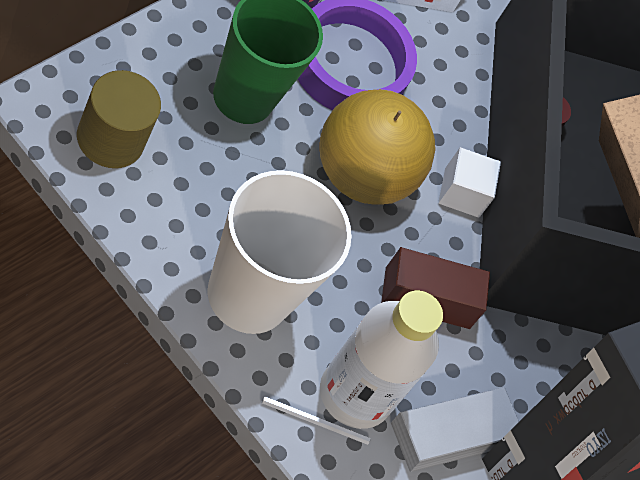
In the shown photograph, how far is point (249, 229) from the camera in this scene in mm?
1308

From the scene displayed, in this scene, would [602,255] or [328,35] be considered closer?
[602,255]

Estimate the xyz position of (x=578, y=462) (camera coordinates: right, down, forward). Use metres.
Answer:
(0.167, 0.143, 1.219)

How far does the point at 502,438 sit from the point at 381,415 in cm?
8.4

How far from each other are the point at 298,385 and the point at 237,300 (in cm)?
8.1

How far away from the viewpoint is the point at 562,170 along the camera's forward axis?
146.6cm

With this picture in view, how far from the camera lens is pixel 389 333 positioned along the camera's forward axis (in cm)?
122.2

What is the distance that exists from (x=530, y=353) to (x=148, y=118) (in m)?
0.33

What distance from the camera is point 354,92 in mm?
1414

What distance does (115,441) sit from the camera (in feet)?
7.06

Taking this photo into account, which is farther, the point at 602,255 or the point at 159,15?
the point at 159,15

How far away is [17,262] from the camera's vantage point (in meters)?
2.22

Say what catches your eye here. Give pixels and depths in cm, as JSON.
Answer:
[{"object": "cube", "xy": [469, 182], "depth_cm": 139.6}]

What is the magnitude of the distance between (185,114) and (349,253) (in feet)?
0.52

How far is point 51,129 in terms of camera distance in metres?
1.35

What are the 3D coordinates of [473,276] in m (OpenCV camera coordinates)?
(0.110, 0.026, 1.357)

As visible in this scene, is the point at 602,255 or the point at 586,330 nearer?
the point at 602,255

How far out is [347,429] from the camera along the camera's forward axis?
130.0 centimetres
